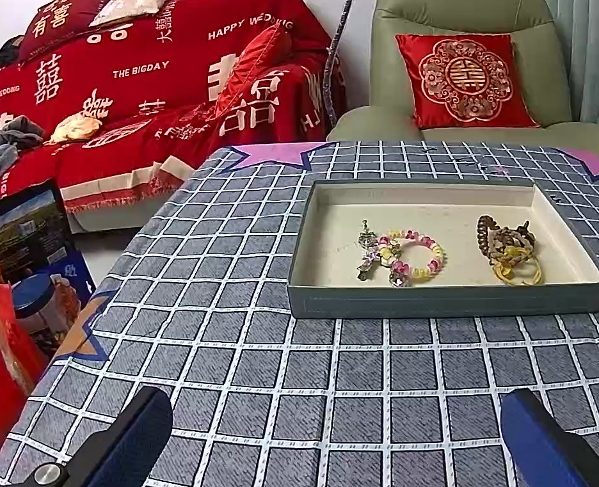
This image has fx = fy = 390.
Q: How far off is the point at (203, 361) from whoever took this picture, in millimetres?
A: 305 mm
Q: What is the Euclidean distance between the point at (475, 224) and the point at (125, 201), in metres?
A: 1.186 m
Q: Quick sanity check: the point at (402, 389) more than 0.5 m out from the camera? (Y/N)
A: N
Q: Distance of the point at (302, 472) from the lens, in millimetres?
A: 215 mm
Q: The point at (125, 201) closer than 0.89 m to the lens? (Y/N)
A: N
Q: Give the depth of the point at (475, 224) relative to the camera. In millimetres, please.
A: 428 mm
